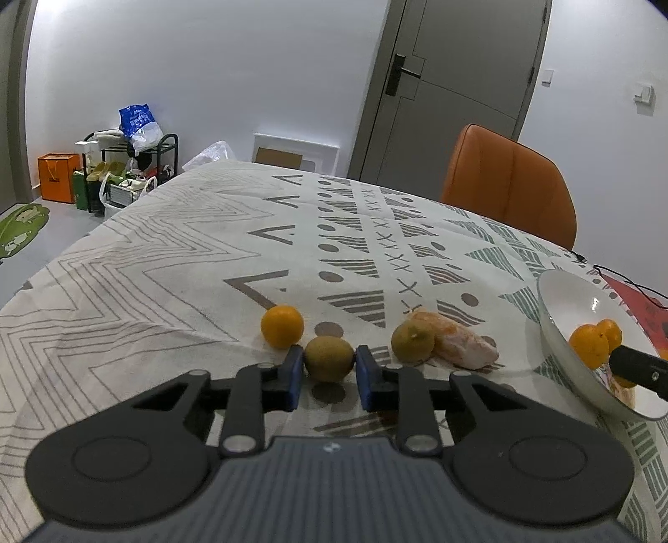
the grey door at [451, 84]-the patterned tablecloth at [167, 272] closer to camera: The patterned tablecloth.
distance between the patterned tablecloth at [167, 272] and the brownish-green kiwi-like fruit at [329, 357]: 13.8 cm.
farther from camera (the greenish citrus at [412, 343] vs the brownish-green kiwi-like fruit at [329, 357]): The greenish citrus.
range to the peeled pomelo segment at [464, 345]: 18.9 cm.
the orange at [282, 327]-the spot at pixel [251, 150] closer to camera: The orange at [282, 327].
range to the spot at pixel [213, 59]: 126.7 cm.
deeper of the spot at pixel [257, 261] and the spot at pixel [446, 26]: The spot at pixel [446, 26].
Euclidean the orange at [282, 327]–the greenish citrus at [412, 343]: 7.8 cm.
